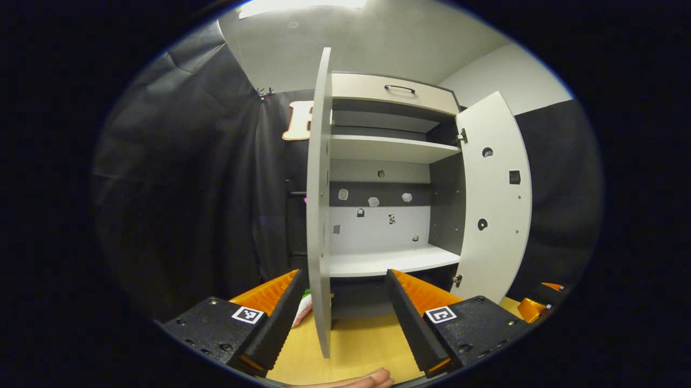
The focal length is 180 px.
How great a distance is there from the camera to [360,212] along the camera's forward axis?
0.720 metres

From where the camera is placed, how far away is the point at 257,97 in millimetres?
746

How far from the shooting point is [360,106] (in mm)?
499

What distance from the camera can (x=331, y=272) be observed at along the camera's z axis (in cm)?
45.1

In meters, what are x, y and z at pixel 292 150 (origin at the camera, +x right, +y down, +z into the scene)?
(-0.253, -0.256, 0.789)

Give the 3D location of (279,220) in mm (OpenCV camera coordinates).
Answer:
(-319, 134, 801)

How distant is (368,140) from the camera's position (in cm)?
46.9

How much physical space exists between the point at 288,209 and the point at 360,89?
654 millimetres

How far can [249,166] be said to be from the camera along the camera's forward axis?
74.2 centimetres

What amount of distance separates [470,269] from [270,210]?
0.884m

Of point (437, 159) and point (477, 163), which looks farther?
point (437, 159)

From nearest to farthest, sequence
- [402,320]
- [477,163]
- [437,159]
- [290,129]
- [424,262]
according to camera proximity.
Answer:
1. [402,320]
2. [477,163]
3. [424,262]
4. [437,159]
5. [290,129]

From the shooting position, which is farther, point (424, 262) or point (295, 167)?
point (295, 167)

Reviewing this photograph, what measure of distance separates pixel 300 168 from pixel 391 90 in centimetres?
55.7

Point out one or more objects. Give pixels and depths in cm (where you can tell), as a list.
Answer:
- shoe cabinet (389,146): 50.8 cm
- wooden floor (357,344)

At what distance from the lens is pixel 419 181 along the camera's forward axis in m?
0.722

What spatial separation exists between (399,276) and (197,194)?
69.4 centimetres

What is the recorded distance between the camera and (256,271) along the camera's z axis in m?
0.731
